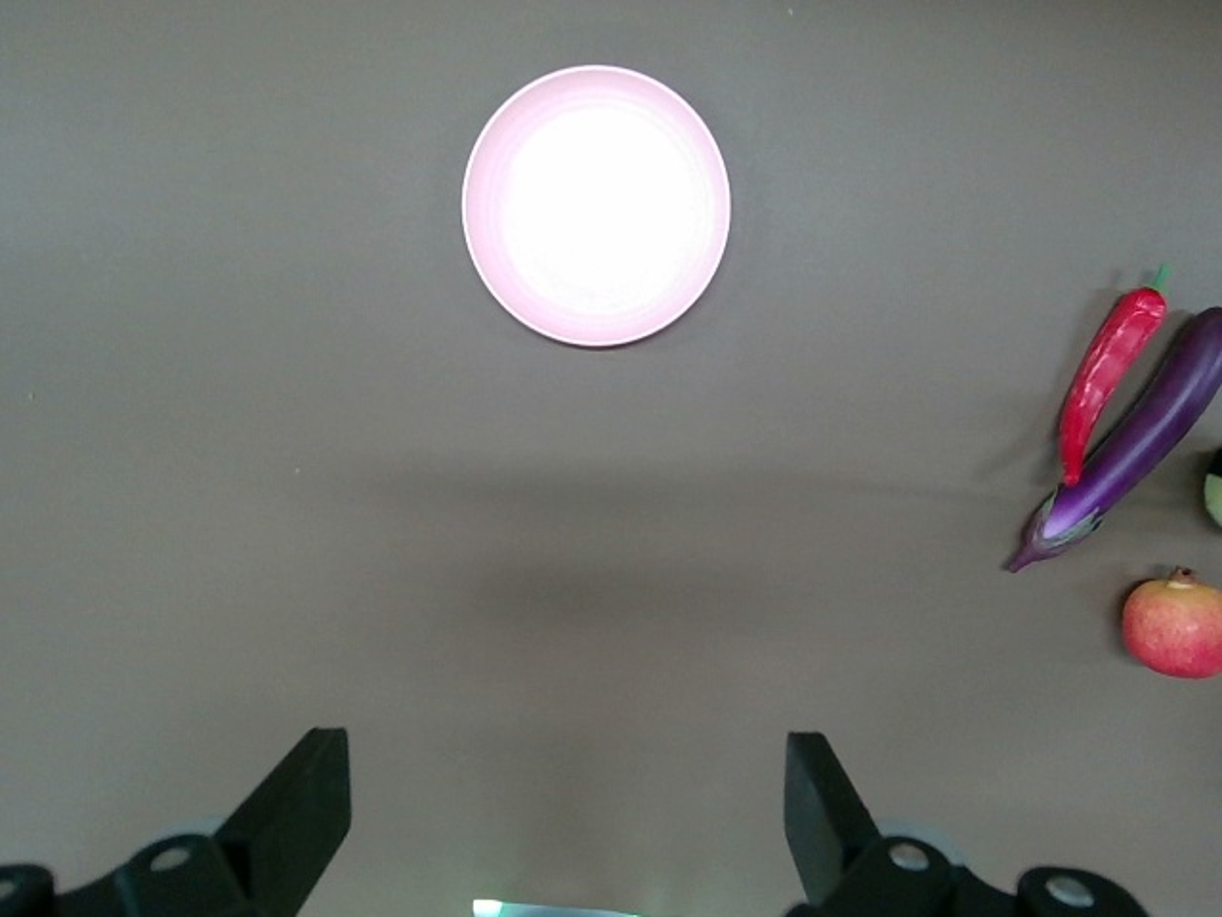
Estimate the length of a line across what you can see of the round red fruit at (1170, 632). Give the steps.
Physical span ≈ 7.6 cm
Opposite edges: (1170, 577), (1170, 675)
Span in pixels = 675 - 577 = 98 px
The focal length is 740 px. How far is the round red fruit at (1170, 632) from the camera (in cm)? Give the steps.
Depth = focal length * physical span / span in pixels = 740 * 7.6 / 98 = 57.4 cm
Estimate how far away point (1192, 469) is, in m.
0.60
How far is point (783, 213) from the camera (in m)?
0.56
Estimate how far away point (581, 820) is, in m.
0.67
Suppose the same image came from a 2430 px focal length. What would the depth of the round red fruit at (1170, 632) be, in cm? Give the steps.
Depth = focal length * physical span / span in pixels = 2430 * 7.6 / 98 = 188.4 cm
